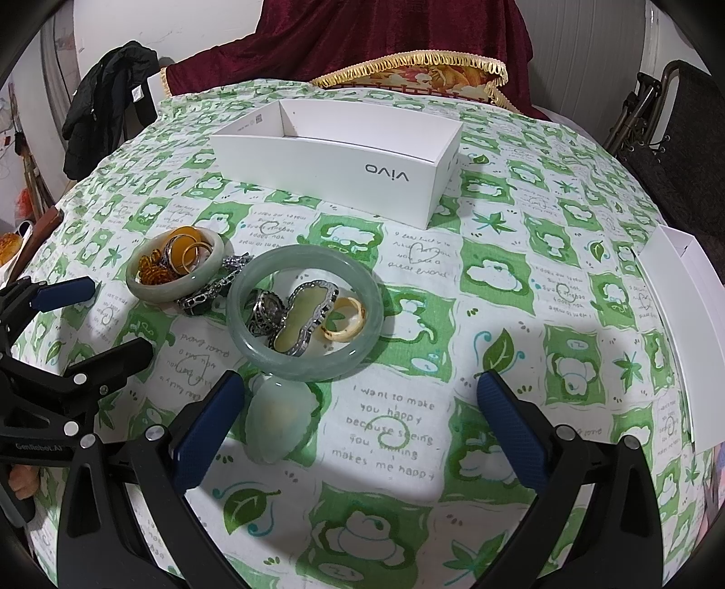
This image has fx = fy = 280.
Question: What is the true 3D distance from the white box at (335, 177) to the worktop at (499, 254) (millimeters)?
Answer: It comes to 111 mm.

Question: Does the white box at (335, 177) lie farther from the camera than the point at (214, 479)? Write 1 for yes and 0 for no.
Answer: 1

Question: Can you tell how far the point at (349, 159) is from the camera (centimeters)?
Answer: The depth is 14.8 cm.

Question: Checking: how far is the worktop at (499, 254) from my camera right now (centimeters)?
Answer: About 15.3 cm.

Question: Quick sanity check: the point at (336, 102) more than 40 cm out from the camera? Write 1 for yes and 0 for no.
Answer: 0

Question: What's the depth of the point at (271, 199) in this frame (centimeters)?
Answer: Depth: 18.6 cm.

